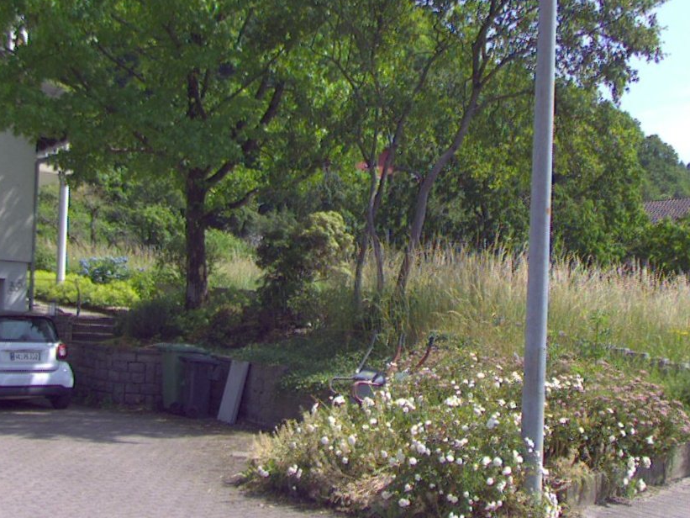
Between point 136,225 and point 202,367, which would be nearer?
point 202,367

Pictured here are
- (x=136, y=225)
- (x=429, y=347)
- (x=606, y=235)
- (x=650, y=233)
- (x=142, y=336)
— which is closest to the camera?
(x=429, y=347)

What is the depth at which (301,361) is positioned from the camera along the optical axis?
11.4 m

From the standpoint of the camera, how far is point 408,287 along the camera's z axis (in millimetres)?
11867

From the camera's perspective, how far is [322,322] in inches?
566

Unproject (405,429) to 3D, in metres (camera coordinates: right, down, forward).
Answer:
(0.46, 1.27, 6.46)

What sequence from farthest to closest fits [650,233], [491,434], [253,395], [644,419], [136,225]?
1. [136,225]
2. [650,233]
3. [253,395]
4. [644,419]
5. [491,434]

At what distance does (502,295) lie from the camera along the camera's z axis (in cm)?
1333

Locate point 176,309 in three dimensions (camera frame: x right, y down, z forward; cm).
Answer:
(-302, 86, 1475)

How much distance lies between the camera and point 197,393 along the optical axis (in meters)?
12.3

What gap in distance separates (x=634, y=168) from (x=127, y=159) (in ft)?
56.0

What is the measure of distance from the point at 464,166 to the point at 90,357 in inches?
283

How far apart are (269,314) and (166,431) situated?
412 centimetres

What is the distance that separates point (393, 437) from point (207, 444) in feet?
10.8

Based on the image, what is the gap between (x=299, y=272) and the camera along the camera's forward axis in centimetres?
1550

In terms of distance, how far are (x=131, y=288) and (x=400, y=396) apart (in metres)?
14.1

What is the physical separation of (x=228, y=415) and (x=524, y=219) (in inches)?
560

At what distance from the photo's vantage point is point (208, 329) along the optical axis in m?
14.3

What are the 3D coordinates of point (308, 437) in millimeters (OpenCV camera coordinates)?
(-302, 1393, 6678)

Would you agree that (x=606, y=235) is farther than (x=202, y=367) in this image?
Yes

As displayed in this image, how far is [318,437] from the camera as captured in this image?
6.60m

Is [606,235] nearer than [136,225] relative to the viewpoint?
Yes

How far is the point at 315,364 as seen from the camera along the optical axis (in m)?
11.5
